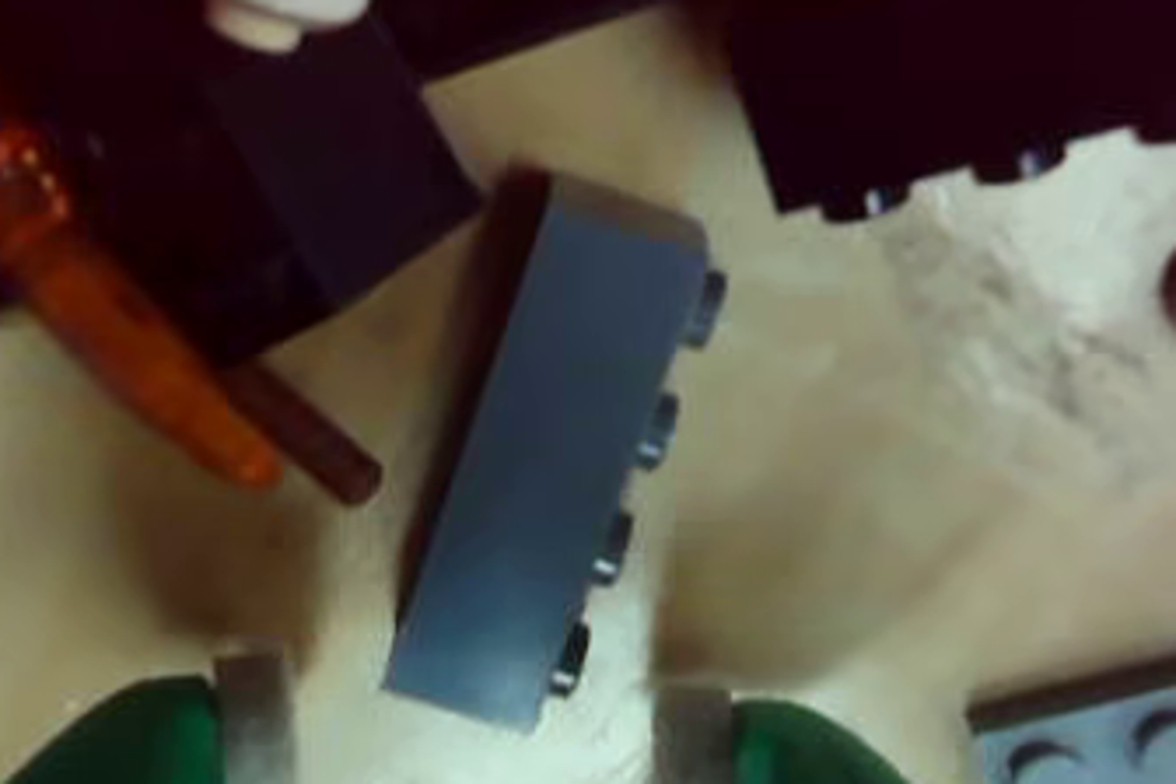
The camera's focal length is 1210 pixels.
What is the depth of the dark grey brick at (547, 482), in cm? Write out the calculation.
True size ≈ 5.3 cm
Opposite edges: (487, 720), (621, 194)
Size in the image = √((621 - 487)² + (720 - 194)²) = 543 px
Depth = focal length · true size / size in the image = 1210 · 5.3 / 543 = 11.8 cm
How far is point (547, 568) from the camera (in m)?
0.12
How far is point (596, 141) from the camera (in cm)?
11.4
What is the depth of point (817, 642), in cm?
13.0
